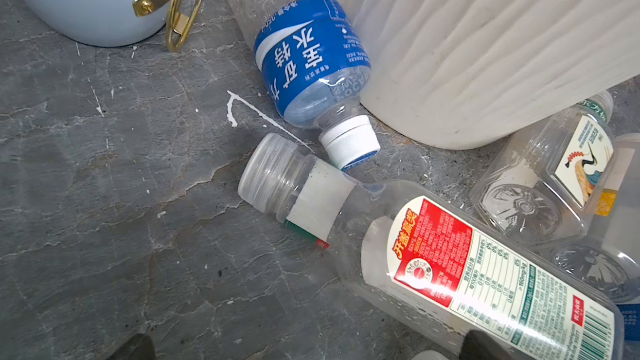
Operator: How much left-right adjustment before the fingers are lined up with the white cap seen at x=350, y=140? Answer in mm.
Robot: Right by 25 mm.
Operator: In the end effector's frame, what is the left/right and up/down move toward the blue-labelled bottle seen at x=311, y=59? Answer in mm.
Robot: Right by 3 mm, up by 58 mm.
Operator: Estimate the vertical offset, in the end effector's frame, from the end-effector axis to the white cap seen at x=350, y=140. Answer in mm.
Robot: Up by 18 mm.
